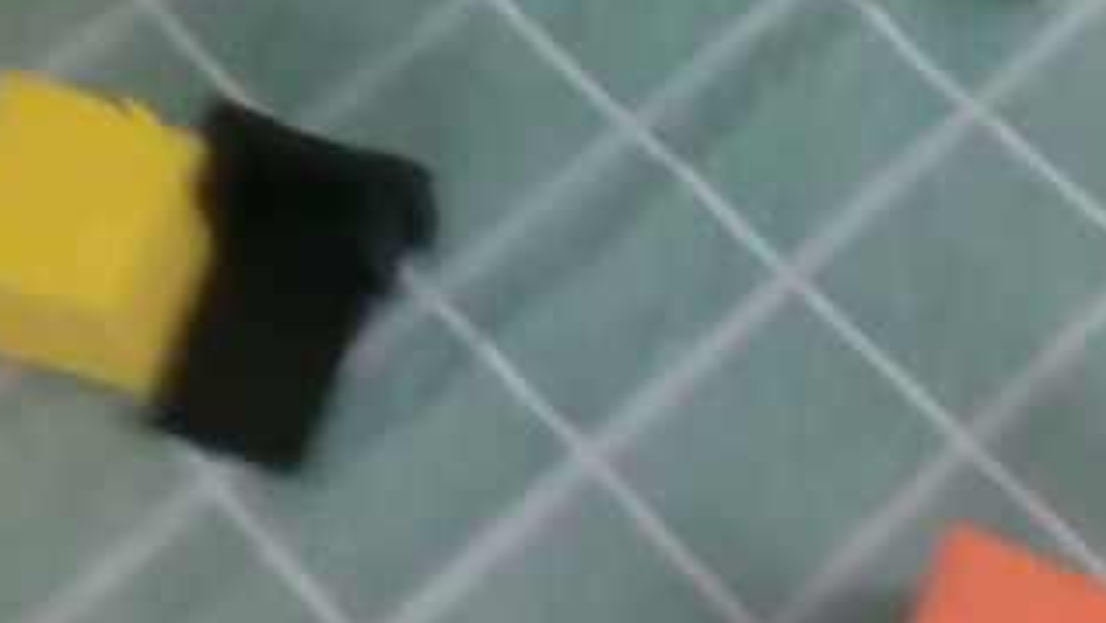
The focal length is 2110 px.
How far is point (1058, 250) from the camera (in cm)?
38.3
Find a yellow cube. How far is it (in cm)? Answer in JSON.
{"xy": [64, 250], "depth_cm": 35.9}
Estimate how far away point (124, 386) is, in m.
0.384
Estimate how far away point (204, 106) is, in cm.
40.7
